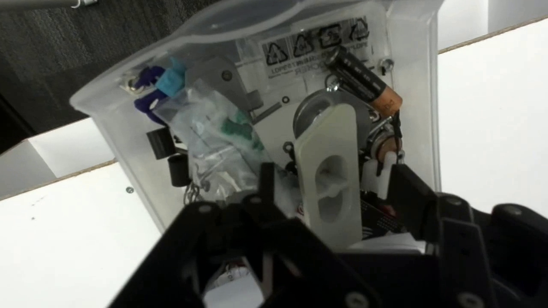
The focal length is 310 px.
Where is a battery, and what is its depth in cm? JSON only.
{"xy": [370, 88], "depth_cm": 16.9}
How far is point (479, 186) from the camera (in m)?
0.365
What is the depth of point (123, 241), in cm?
35.1
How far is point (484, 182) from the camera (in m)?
0.363
